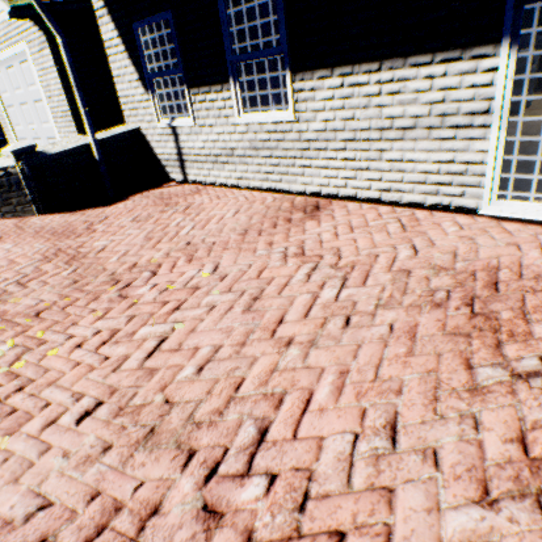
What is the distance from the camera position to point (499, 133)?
4.31 m

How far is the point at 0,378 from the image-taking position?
2.93 metres

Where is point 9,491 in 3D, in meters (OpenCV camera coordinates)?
(-1.43, 1.21, 2.06)

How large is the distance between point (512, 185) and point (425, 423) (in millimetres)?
3744

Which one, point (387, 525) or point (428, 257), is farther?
point (428, 257)

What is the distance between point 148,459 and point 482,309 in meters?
2.55

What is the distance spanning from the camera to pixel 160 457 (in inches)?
88.9

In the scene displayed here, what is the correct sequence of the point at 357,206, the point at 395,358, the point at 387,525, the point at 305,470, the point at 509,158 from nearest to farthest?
the point at 387,525 < the point at 305,470 < the point at 395,358 < the point at 357,206 < the point at 509,158

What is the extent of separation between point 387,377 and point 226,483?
3.96 feet

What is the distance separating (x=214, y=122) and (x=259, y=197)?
4.58 ft

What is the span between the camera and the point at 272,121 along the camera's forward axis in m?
5.83

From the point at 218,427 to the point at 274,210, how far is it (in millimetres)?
3745

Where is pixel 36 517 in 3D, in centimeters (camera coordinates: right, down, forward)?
(-119, 126, 193)

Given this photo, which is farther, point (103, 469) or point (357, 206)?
point (357, 206)

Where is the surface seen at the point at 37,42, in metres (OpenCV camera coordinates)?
(-5.22, -5.08, 8.93)

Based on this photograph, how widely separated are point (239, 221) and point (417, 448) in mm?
3822

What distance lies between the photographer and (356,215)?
5.22m

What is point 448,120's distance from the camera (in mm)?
4494

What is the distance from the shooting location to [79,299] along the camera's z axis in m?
3.99

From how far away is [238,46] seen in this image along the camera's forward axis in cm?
589

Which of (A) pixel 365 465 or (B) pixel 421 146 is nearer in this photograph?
(A) pixel 365 465

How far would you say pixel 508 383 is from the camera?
8.56ft

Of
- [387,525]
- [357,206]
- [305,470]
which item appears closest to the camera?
[387,525]
